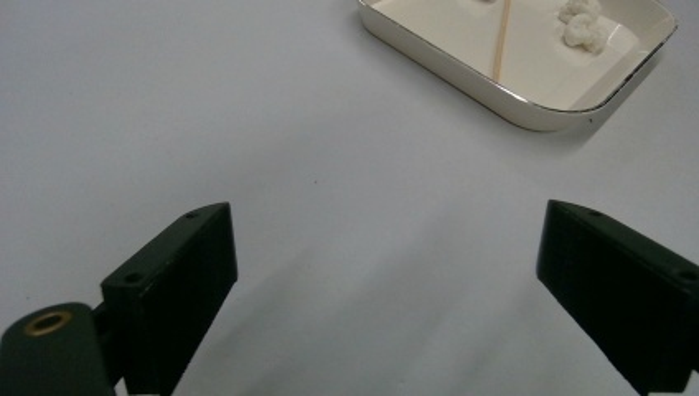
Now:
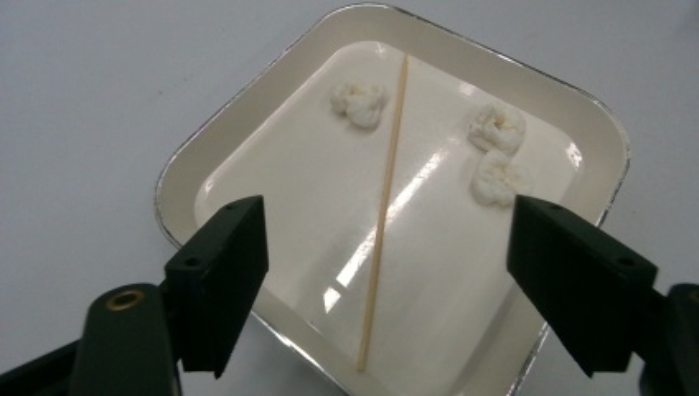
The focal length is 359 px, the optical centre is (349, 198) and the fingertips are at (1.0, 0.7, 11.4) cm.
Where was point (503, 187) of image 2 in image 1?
[589, 32]
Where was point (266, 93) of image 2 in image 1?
out of view
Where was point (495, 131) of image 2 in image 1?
[583, 5]
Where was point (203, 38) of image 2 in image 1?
out of view
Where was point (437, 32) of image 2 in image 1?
out of view
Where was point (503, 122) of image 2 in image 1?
[587, 4]
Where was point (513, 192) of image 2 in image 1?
[596, 34]
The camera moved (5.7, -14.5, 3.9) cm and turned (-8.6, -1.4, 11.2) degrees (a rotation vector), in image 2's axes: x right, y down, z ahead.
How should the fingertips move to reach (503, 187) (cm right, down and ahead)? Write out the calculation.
In image 1: (589, 32)
Lens distortion: small
With the camera's turn undone = (589, 32) rotated by (8.6, 1.4, -11.2) degrees = (580, -94)
Disparity in y = -94 - 187 = -281 px
Pixels from centre = -94 - 198 = -292 px
Depth = (focal length · move down - pixels from centre · move ahead) / disparity = (359 · (-14.5) - (-292) · 3.9) / (-281) = (-5205.5 - (-1138.8)) / (-281) = -4066.7 / (-281) = 14.5 cm
Right of the camera = (x - centre x) · depth / focal length = (503 - 349) · 14.5 / 359 = 6.2 cm
Down from the camera = (y - centre y) · depth / focal length = (187 - 198) · 14.5 / 359 = -0.4 cm
From the fingertips = (right, down, depth) - fingertips = (6.2, -0.4, 14.5) - (1.0, 0.7, 11.4) = (5.2, -1.1, 3.1) cm
Between the fingers? no
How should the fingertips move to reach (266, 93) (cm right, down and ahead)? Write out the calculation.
In image 1: out of view, so can't triangulate
Estimated depth ≈ 16.9 cm
Right of the camera = (x - centre x) · depth / focal length = (266 - 349) · 16.9 / 359 = -3.9 cm
Down from the camera = (y - centre y) · depth / focal length = (93 - 198) · 16.9 / 359 = -4.9 cm
From the fingertips = (right, down, depth) - fingertips = (-3.9, -4.9, 16.9) - (1.0, 0.7, 11.4) = (-4.9, -5.6, 5.5) cm
Between the fingers? no
